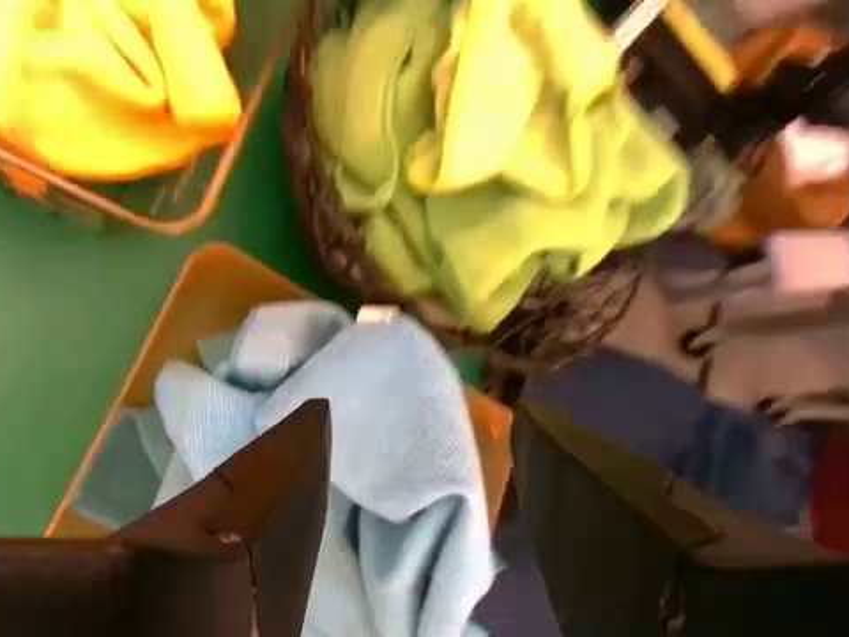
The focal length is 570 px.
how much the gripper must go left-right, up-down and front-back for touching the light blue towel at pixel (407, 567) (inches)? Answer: 0.5 in to the right, 4.9 in down and 3.8 in forward.
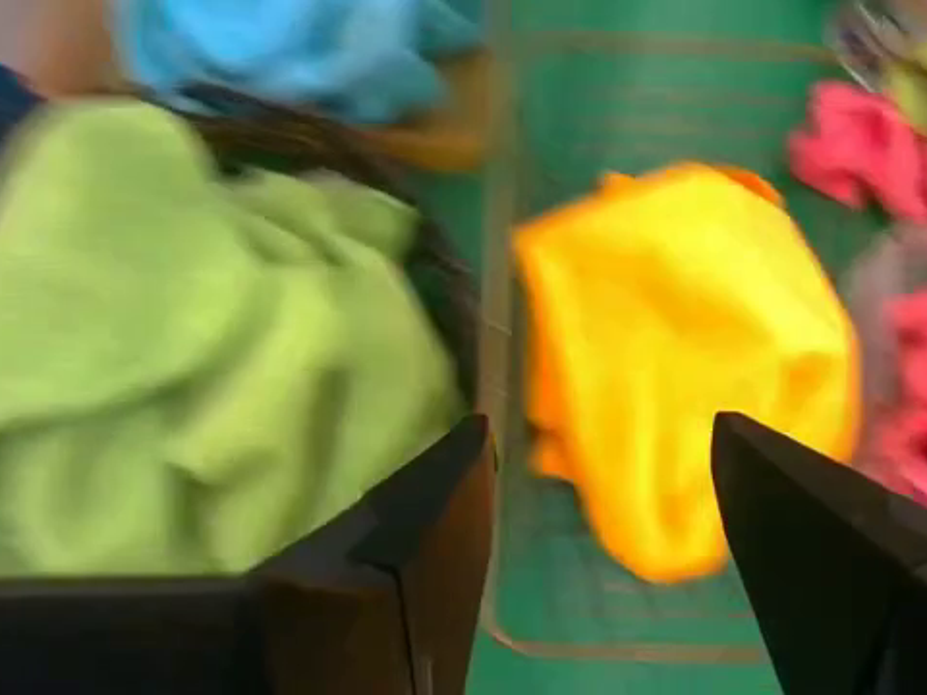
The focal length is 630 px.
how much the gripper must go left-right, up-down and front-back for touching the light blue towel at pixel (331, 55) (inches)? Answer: 4.6 in to the left, 3.3 in up and 10.0 in forward.
